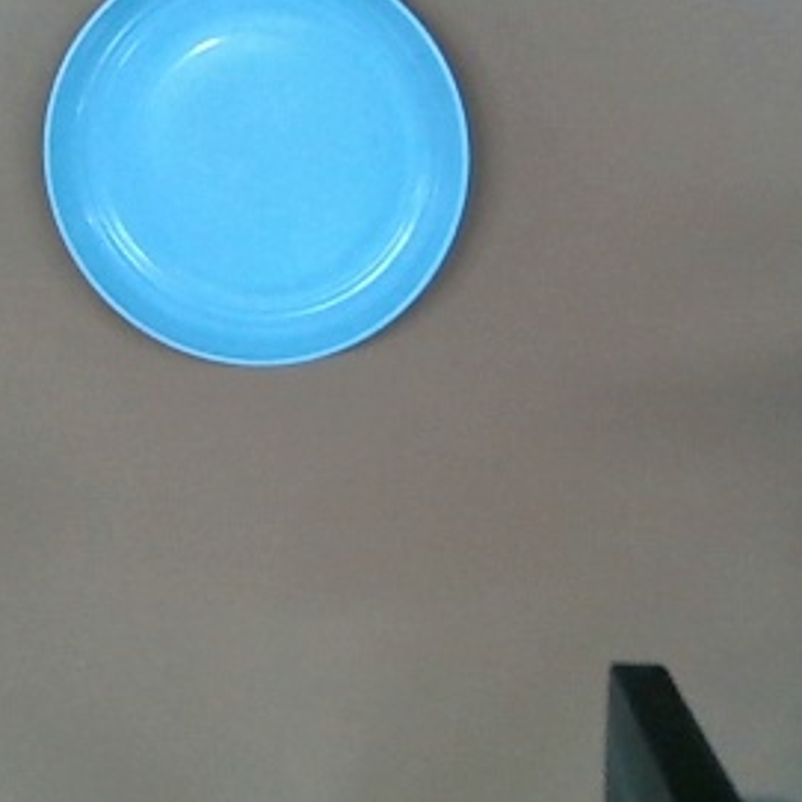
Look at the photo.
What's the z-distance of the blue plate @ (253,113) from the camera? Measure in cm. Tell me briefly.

The camera sees the blue plate @ (253,113) at a depth of 54.9 cm.

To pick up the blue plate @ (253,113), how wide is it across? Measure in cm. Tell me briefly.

Side to side, the width of the blue plate @ (253,113) is about 20.1 cm.

